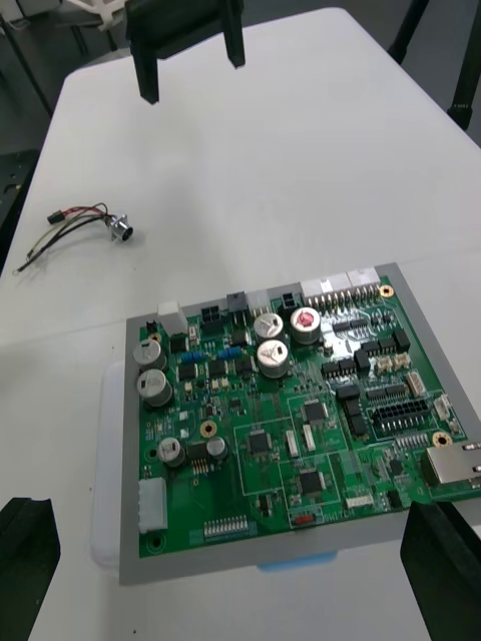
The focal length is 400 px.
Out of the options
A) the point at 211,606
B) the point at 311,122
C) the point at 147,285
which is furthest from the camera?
the point at 311,122

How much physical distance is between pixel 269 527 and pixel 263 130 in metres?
0.659

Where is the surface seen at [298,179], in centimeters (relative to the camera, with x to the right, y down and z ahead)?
(9.3, -21.0, 58.1)

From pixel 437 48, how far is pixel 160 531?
128.53 inches

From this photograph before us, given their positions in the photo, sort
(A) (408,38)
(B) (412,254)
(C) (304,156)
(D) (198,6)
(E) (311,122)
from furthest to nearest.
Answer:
(A) (408,38)
(E) (311,122)
(C) (304,156)
(B) (412,254)
(D) (198,6)

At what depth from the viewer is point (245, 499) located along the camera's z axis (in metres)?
0.196

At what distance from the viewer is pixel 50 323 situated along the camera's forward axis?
1.600 ft

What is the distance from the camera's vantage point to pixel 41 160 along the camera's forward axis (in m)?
0.760

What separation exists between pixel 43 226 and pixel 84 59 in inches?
127.67

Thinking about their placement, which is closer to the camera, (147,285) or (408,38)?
(147,285)

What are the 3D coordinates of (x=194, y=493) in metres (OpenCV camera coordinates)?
(-0.021, 0.088, 0.202)

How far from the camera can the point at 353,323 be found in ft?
0.796

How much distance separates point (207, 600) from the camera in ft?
0.966

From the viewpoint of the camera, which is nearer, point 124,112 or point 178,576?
point 178,576

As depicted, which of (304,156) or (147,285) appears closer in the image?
(147,285)

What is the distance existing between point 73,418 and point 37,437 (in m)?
0.039

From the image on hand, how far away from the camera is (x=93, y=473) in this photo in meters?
0.360

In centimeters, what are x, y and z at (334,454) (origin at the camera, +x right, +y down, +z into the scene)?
(5.1, 6.8, 20.2)

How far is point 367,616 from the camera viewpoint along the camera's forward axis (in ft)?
0.896

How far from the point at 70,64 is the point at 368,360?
12.397 ft

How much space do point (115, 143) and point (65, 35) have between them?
383.3cm

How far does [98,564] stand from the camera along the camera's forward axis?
0.751 ft

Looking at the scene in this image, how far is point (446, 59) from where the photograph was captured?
7.925 feet
